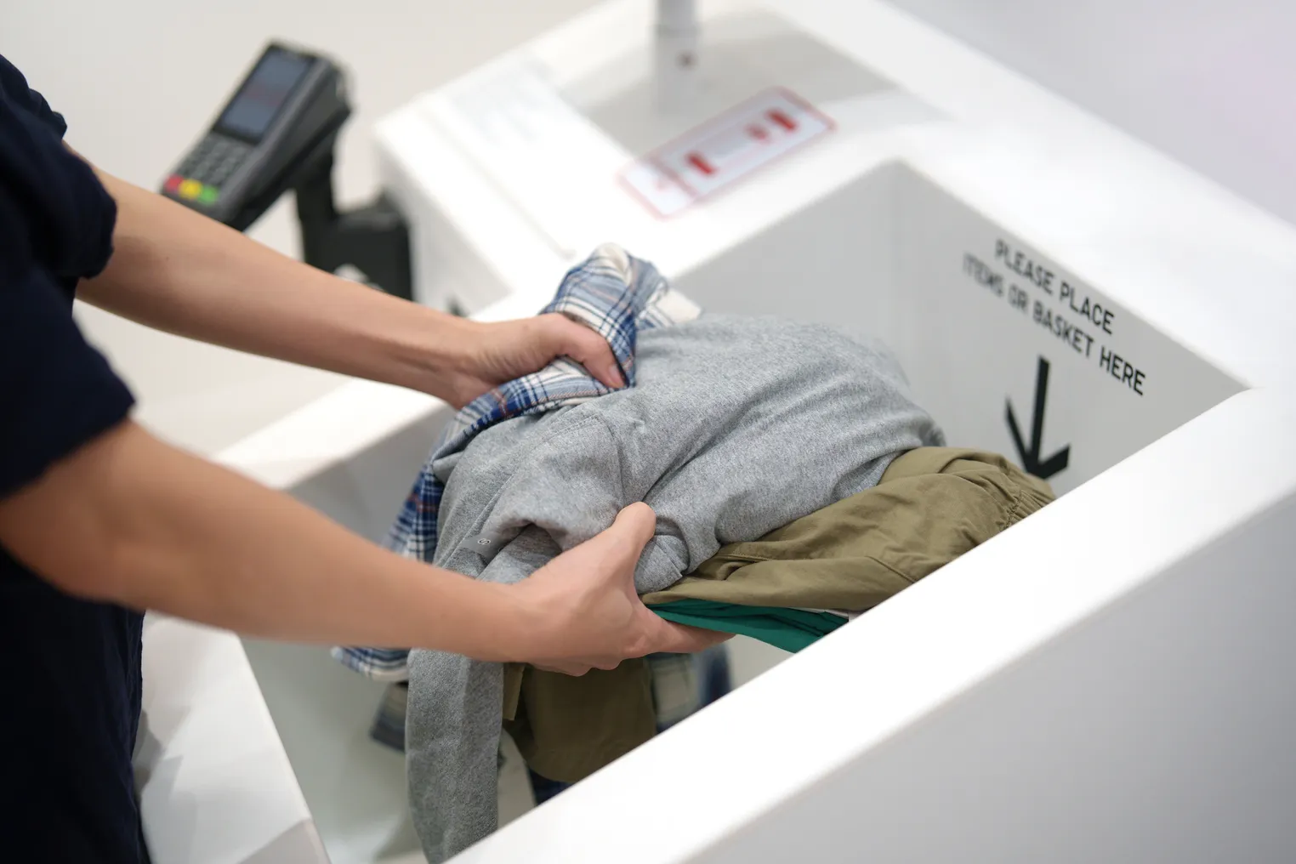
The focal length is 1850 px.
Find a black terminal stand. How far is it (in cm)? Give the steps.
Position in the image: (296, 161)
Edges: (231, 99), (407, 298)
Span in pixels = √((407 − 231)² + (298 − 99)²) = 266 px
True span ≈ 24.9 cm
Distance from the camera = focal length × true span ÷ span in pixels = 1850 × 24.9 ÷ 266 = 173.2 cm
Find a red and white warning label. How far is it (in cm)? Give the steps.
Position in the image: (724, 149)
Edges: (631, 190), (813, 108)
Span in pixels = √((813 − 631)² + (190 − 108)²) = 200 px
True span ≈ 17.4 cm
Distance from the camera = focal length × true span ÷ span in pixels = 1850 × 17.4 ÷ 200 = 160.9 cm
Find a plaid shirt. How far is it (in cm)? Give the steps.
Position in the image: (547, 389)
Edges: (333, 653), (645, 264)
Span in pixels = √((645 − 333)² + (653 − 264)²) = 499 px
True span ≈ 35.5 cm
Distance from the camera = focal length × true span ÷ span in pixels = 1850 × 35.5 ÷ 499 = 131.6 cm
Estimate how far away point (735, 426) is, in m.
1.239
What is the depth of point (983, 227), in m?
1.459
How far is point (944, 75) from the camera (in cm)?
163.8
